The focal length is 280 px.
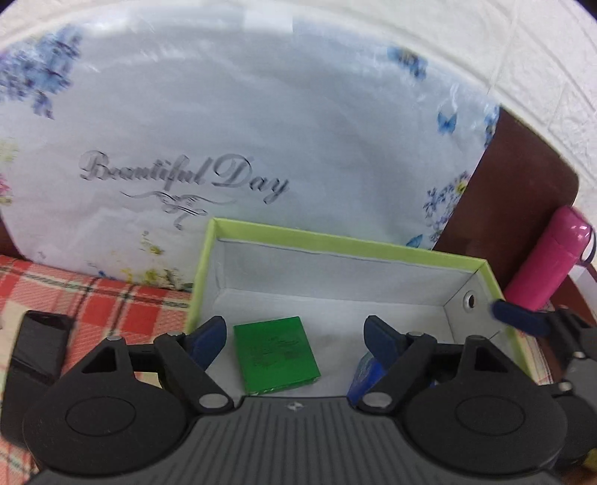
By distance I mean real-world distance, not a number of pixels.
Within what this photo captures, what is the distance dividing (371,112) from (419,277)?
0.555 feet

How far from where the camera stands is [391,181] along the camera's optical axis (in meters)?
0.202

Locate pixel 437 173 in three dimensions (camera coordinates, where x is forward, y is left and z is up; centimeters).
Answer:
(19.8, -11.5, 6.4)

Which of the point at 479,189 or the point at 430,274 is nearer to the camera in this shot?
the point at 479,189

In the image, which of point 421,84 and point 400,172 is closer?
point 421,84

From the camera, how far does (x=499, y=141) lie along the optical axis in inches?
6.89

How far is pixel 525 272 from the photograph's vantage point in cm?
26.3

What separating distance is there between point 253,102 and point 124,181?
0.119 meters

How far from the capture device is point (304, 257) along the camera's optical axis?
236 millimetres

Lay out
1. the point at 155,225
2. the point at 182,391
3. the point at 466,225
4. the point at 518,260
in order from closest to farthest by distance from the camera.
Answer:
the point at 182,391, the point at 155,225, the point at 466,225, the point at 518,260

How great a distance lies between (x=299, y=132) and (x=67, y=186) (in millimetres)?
203

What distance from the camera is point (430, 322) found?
11.50 inches

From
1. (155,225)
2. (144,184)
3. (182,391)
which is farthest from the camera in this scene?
(155,225)

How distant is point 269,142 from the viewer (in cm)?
17.6

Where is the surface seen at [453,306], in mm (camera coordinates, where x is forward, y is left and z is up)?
(289, -190, -65)

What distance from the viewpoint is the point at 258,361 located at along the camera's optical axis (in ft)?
0.690

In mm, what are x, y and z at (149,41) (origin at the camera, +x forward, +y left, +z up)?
(117, 90, 131)

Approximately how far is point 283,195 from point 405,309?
19.6cm

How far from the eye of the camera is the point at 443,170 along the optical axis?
0.195 meters

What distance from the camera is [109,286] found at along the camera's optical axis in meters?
0.247

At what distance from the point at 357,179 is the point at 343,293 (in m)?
0.124

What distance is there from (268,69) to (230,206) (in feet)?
0.350

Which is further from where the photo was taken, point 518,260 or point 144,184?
point 518,260
